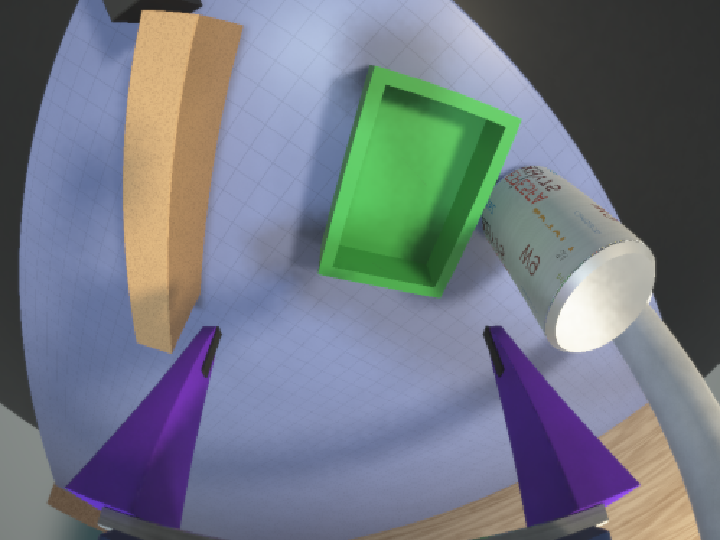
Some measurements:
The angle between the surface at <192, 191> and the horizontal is 90°.
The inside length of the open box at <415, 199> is 11 centimeters.
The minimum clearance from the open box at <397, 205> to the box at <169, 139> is 8 centimeters.
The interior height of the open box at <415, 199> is 3 centimeters.
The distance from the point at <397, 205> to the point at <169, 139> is 14 centimeters.
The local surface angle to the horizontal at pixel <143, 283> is 0°.
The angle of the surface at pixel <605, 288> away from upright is 90°.
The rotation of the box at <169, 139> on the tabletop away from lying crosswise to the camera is 71°.
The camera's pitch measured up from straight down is 35°.
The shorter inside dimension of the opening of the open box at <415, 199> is 7 centimeters.
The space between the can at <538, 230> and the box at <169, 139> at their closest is 18 centimeters.
